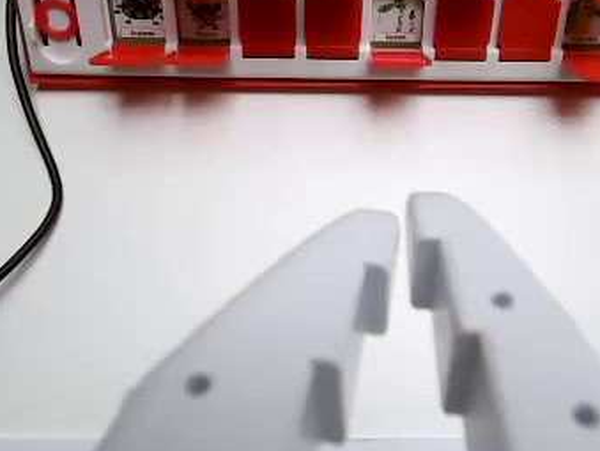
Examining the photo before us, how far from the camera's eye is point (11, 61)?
308 mm

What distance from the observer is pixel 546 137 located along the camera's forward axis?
0.294 meters

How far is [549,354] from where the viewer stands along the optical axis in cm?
6.9

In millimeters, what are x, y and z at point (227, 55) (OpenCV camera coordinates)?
(-35, -81, 288)

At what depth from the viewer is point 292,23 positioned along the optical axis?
0.285 meters

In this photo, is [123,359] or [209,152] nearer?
[123,359]

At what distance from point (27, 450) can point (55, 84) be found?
16.6 cm

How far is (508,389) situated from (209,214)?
0.755 ft

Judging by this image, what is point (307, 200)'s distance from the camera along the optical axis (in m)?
0.286

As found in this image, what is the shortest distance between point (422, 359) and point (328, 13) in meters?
0.163

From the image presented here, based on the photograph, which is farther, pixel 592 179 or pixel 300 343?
pixel 592 179

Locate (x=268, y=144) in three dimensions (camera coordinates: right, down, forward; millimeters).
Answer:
(-16, -40, 299)

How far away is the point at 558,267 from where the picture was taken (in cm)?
26.8

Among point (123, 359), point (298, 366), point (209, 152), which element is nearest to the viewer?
point (298, 366)

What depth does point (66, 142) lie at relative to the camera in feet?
0.990

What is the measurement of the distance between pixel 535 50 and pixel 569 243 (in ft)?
0.309

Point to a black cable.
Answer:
[48, 165]

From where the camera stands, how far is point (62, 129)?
304 mm
